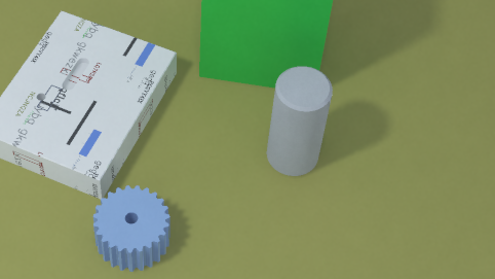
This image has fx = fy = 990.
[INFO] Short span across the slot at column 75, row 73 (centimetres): 0.7 centimetres
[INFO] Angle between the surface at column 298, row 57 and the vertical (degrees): 0°
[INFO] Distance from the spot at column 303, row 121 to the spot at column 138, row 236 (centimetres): 9.4 centimetres
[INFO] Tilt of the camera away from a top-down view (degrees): 35°
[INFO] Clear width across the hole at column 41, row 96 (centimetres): 0.5 centimetres
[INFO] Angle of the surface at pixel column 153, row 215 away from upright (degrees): 90°
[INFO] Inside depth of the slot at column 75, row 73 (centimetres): 0.4 centimetres
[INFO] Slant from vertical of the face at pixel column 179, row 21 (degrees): 90°
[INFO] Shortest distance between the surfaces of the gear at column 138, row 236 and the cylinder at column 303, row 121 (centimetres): 6.3 centimetres
